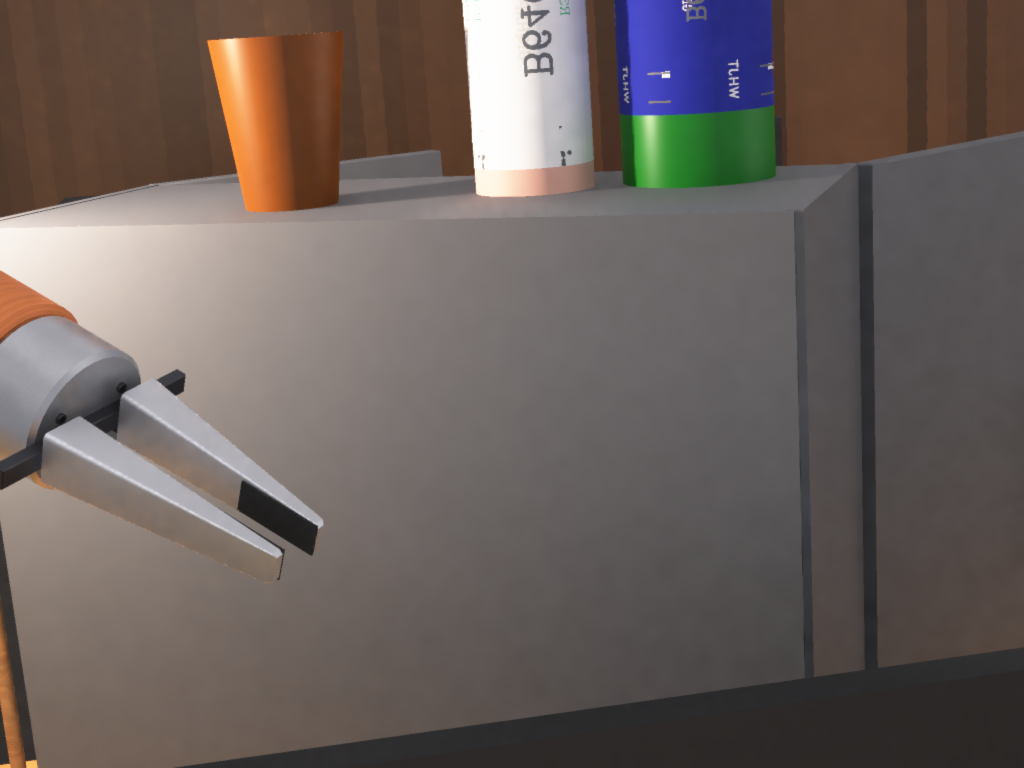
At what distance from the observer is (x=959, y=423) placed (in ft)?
3.288

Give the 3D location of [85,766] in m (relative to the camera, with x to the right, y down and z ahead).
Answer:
(-0.265, 0.238, 0.948)

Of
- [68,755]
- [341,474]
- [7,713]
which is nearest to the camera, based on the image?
[341,474]

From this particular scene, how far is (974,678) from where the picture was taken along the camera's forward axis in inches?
24.21

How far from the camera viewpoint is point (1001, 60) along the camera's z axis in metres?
3.596

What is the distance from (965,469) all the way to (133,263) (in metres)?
0.553

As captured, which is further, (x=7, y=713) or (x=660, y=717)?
(x=7, y=713)

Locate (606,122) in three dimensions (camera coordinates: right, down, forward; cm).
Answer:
(21.6, -59.9, 349.6)

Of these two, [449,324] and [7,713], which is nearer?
[449,324]

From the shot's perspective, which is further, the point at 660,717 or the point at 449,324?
the point at 449,324

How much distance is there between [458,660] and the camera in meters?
0.839

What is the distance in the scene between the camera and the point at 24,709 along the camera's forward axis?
1.620 m

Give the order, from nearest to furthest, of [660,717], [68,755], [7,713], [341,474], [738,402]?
[660,717] → [738,402] → [341,474] → [68,755] → [7,713]

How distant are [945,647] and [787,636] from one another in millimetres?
302

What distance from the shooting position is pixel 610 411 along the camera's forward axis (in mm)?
774

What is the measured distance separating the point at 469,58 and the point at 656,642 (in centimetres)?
33.9

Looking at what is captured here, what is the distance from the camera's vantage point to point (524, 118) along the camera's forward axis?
0.843 metres

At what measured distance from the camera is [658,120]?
0.839m

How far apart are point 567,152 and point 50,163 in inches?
107.18

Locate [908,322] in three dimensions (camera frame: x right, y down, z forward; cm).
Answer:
(24.6, -3.8, 94.5)

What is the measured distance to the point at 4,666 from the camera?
1.097 meters

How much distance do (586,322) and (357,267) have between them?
0.418 ft

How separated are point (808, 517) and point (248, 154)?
366mm
